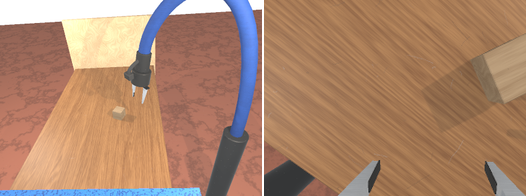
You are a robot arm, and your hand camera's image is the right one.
### Teleop check — nudging the hand 1.9 inches forward, would it still be short of the cube? (Y/N)
Y

### Is the arm lined up on the cube, give or take 2 inches? (Y/N)
N

